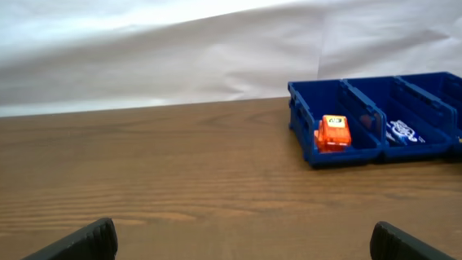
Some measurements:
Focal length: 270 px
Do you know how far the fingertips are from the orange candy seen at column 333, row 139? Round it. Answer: 33 cm
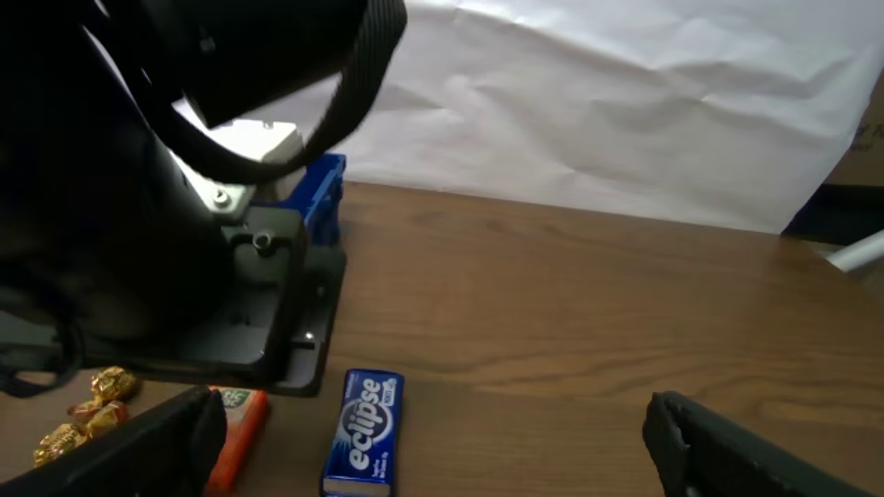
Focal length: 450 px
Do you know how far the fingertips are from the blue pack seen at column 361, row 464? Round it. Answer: 17 cm
